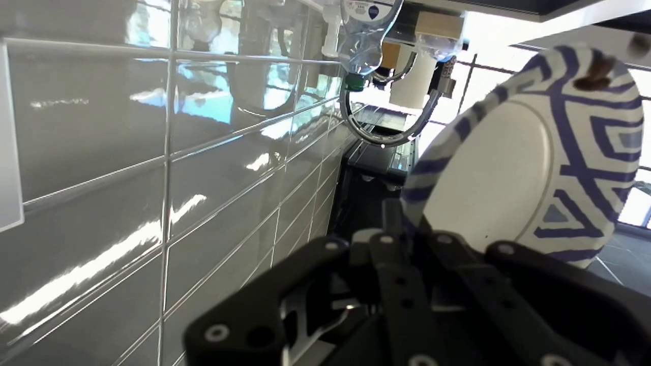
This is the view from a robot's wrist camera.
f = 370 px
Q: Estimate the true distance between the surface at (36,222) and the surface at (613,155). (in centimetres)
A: 35.1
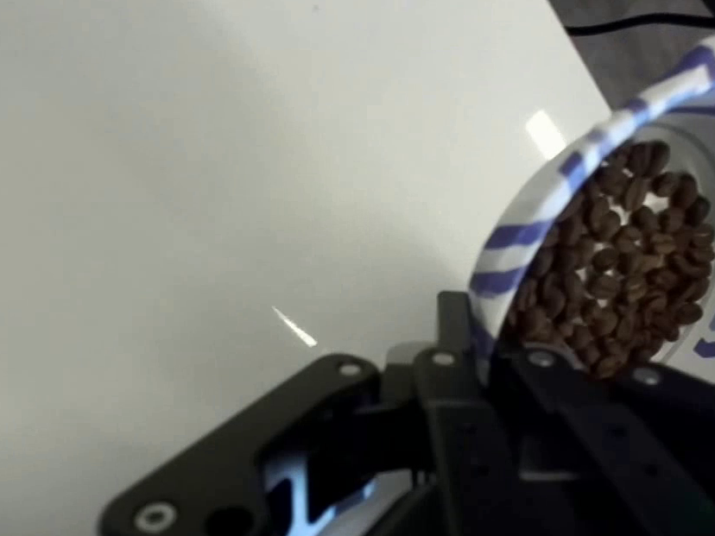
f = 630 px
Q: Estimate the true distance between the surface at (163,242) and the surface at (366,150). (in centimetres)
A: 8.6
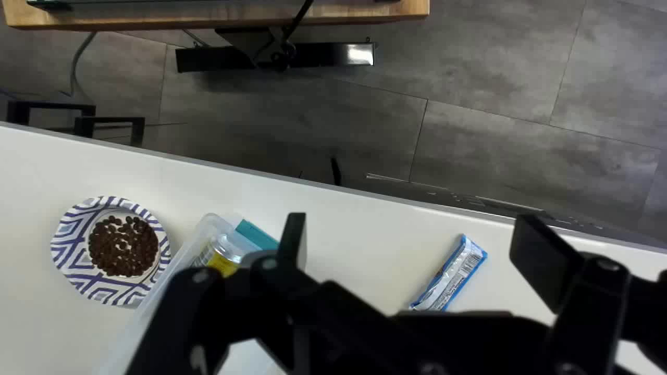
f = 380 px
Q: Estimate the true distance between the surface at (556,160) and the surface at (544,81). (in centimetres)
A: 29.6
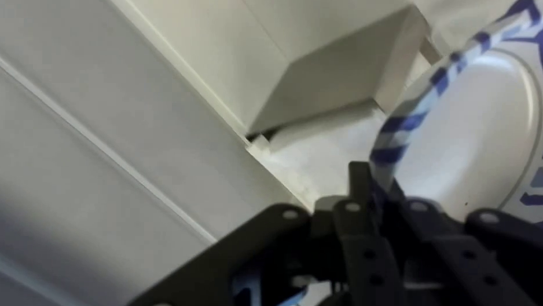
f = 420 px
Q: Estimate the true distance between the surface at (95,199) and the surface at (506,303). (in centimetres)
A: 40.9
